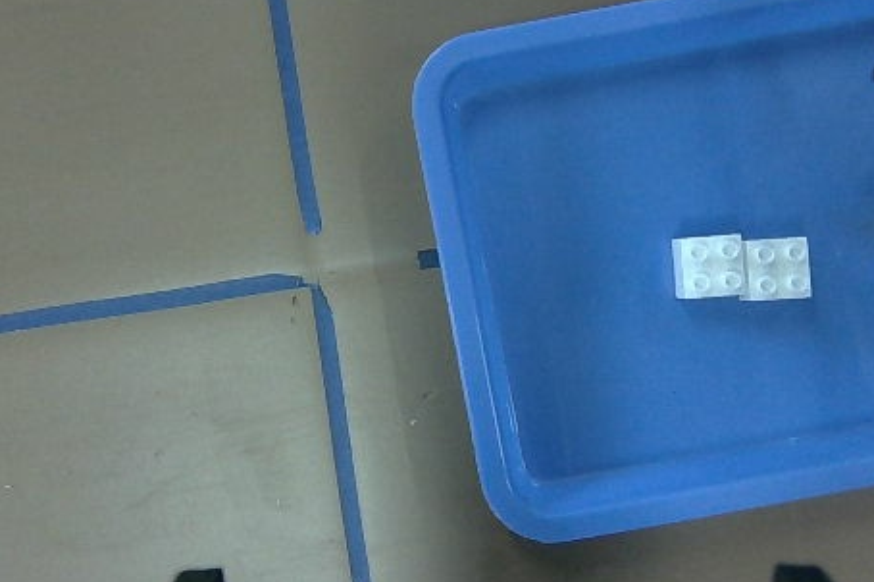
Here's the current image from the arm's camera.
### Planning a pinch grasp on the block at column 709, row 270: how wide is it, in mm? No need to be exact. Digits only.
35

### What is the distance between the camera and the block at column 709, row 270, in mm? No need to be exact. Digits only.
470

